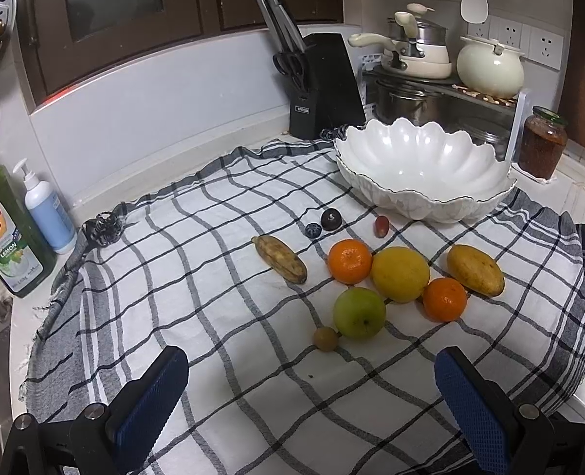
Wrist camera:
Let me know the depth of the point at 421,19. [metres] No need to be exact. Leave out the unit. 0.52
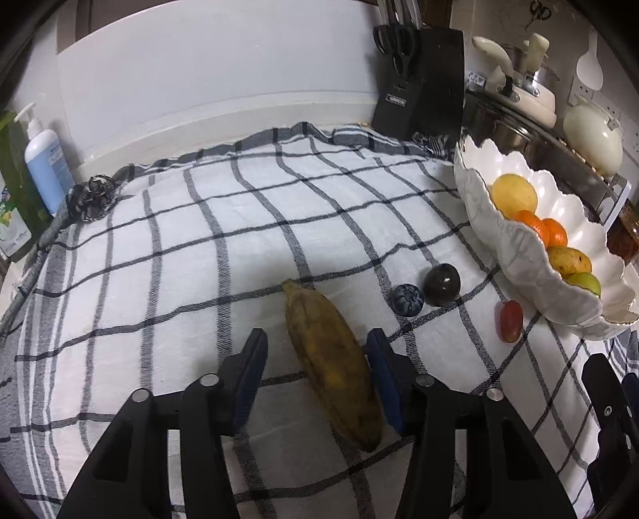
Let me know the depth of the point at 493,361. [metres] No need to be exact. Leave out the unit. 0.13
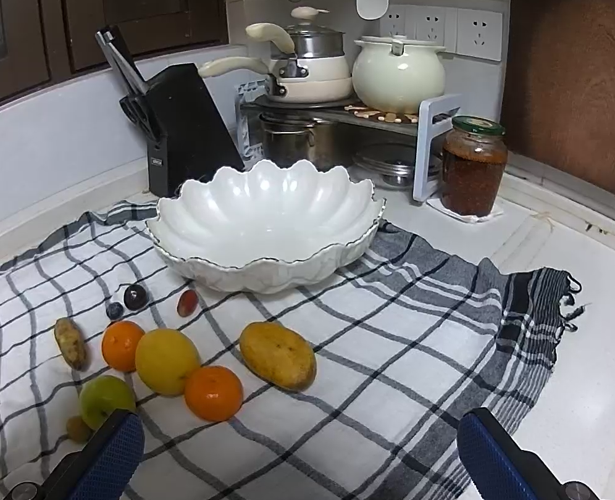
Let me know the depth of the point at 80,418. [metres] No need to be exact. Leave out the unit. 0.25
